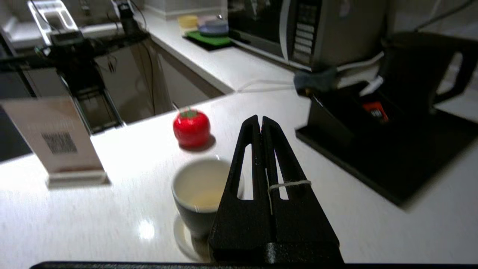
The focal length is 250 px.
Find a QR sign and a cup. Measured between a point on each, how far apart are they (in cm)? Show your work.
QR sign: at (58, 140), depth: about 39.7 cm
Cup: at (199, 179), depth: about 32.1 cm
Offset in the image plane: about 25.0 cm
Depth offset = 39.7 - 32.1 = 7.6 cm
Total distance = sqrt(offset in the image plane^2 + depth offset^2) = sqrt(25.0^2 + 7.6^2) = 26.1 cm
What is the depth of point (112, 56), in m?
1.540
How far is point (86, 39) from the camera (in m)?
1.055
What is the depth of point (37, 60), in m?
1.083
